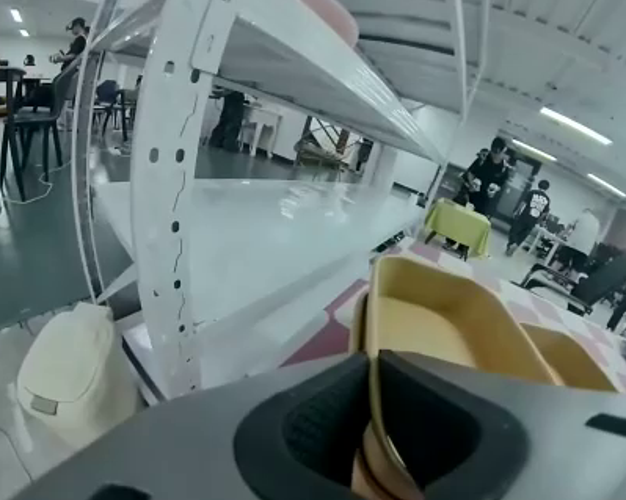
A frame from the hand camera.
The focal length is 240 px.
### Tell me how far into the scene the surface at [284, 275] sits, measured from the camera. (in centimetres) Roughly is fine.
I'd say 44cm.

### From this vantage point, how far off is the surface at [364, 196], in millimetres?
Roughly 1397mm from the viewpoint.

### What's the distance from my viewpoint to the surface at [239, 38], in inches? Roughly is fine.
The camera is 7in from the surface at [239, 38].

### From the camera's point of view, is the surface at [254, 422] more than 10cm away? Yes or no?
No

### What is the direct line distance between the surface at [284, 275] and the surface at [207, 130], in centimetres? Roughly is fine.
Roughly 384cm.

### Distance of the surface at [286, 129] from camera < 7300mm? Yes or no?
Yes

